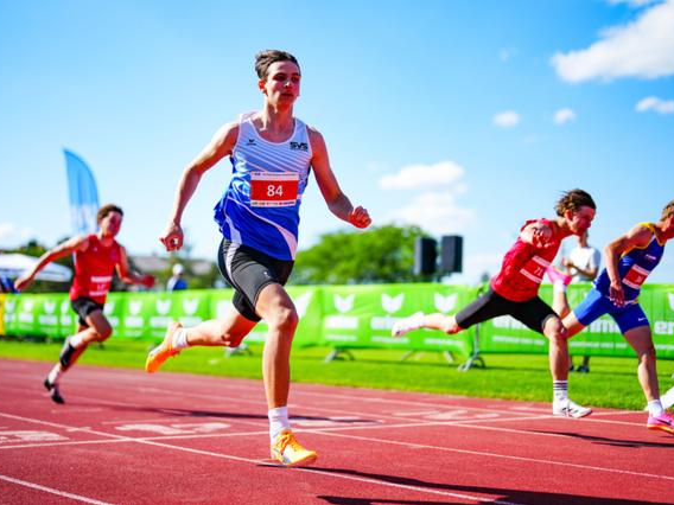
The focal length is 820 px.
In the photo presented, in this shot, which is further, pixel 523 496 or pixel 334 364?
pixel 334 364

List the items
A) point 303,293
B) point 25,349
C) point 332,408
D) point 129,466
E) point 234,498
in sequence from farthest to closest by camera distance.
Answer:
point 25,349 > point 303,293 > point 332,408 > point 129,466 > point 234,498

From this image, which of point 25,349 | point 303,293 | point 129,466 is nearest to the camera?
point 129,466

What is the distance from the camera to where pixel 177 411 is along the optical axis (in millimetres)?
9547

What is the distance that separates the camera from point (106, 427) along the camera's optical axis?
780 centimetres

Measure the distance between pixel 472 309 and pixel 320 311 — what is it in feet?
35.9

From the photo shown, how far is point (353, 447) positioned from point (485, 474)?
1528 mm

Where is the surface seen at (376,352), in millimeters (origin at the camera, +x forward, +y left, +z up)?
(26519, -1292, -3257)

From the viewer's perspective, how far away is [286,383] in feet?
16.1

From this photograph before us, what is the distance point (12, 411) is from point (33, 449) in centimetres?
313

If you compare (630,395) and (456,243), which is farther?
(456,243)

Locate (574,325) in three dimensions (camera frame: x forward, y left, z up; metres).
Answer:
(8.24, -2.41, -0.74)

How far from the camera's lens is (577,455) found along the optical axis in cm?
626

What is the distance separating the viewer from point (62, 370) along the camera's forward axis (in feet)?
34.0

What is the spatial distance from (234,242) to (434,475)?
6.60 feet

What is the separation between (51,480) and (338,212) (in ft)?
8.24

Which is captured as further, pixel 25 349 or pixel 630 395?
pixel 25 349

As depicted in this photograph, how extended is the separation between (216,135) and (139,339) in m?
20.3

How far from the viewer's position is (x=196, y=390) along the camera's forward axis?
12.8m

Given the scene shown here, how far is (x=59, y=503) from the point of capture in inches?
174

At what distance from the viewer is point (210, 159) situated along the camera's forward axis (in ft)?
17.5

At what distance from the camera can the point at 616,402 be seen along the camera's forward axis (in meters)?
10.0

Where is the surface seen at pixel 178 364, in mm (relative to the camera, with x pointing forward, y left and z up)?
(18968, 3673, -2600)
